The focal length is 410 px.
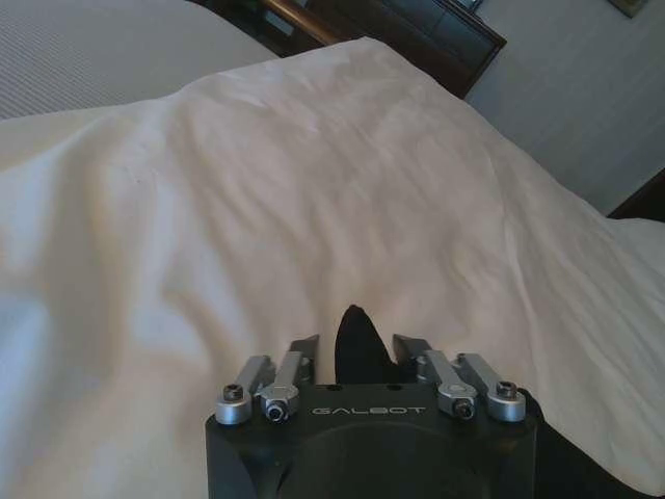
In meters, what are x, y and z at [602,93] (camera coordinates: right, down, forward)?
(1.860, -1.132, 2.836)

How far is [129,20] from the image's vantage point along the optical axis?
838 millimetres

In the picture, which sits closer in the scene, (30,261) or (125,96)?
(30,261)

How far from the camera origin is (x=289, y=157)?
1.156ft

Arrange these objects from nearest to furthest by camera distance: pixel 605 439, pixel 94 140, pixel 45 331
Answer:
pixel 45 331 → pixel 94 140 → pixel 605 439

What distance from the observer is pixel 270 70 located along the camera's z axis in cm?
61.2

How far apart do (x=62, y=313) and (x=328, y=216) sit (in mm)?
198

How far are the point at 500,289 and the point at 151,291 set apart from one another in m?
0.319

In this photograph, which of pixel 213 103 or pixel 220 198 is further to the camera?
pixel 213 103

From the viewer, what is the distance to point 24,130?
10.31 inches

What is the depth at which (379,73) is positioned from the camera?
35.88 inches

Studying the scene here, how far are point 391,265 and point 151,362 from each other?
19.6 cm

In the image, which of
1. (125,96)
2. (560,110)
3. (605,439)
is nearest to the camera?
(605,439)

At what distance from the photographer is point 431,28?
8.081 feet

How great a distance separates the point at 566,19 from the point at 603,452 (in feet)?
10.483

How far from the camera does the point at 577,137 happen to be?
300.4 cm

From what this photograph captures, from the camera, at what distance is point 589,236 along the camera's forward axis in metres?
0.823

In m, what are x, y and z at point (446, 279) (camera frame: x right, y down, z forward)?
(0.097, 0.020, 0.356)

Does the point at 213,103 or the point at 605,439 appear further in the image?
the point at 213,103

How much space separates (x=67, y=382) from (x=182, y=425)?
4.5cm

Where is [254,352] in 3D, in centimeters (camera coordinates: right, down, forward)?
(-4.1, 4.9, 20.7)

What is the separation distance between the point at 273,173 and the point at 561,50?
10.483ft

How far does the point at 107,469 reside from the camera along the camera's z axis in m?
0.136
